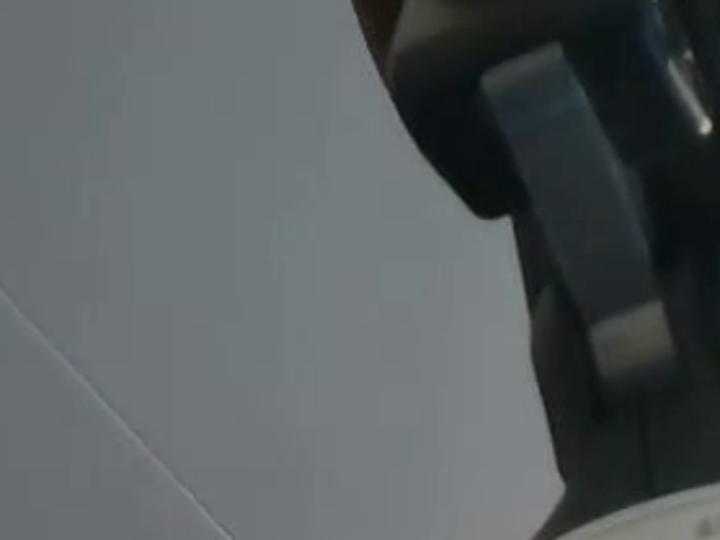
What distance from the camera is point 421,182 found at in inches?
51.81

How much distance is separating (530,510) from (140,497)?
1.119ft

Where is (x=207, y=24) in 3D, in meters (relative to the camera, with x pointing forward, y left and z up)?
(1.299, 0.125, 0.202)

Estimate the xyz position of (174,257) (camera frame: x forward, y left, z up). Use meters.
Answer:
(1.343, 0.157, 0.011)

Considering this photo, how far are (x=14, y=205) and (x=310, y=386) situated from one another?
29.1 centimetres

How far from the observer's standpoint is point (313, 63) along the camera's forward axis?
4.270 ft

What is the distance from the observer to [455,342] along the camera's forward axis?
1.345m

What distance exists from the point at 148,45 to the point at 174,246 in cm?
17.0

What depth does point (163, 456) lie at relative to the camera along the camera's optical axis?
4.535 feet

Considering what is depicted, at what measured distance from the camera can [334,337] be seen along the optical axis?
135.1 cm

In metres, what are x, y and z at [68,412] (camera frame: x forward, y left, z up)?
(1.377, 0.250, -0.122)

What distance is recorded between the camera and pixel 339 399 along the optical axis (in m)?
1.363

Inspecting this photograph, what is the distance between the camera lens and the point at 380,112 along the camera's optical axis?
1.306m

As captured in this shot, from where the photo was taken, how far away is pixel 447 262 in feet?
4.361

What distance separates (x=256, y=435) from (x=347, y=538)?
4.85 inches

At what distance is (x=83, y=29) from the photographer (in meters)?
1.304

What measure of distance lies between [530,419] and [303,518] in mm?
218
